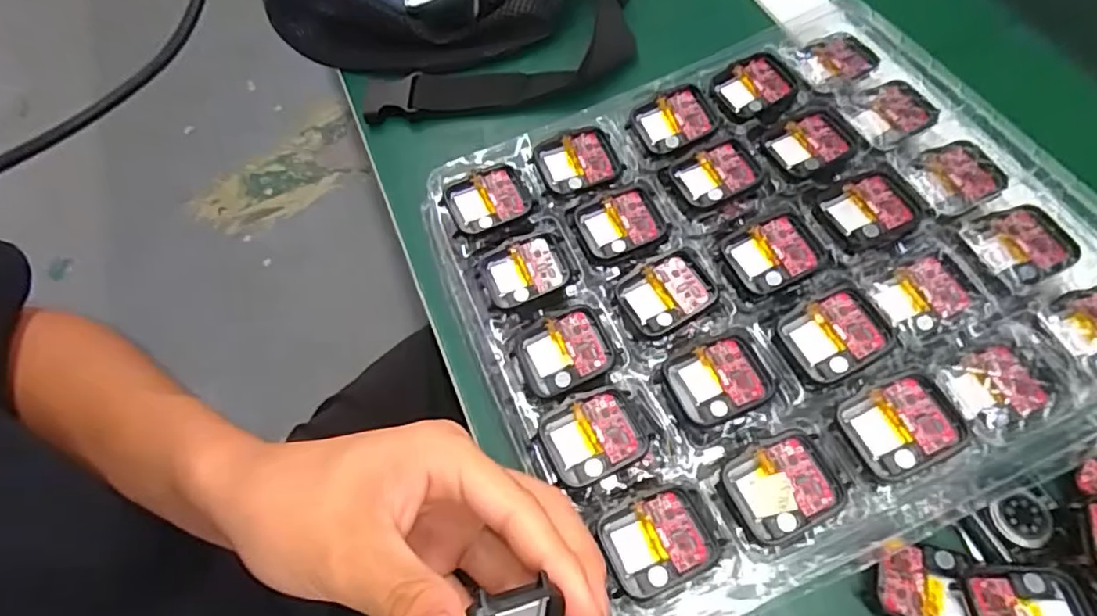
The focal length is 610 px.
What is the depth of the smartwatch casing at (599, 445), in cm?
27.2
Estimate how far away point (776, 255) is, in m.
0.29
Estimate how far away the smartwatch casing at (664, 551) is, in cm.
24.7
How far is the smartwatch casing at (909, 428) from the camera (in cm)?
25.6
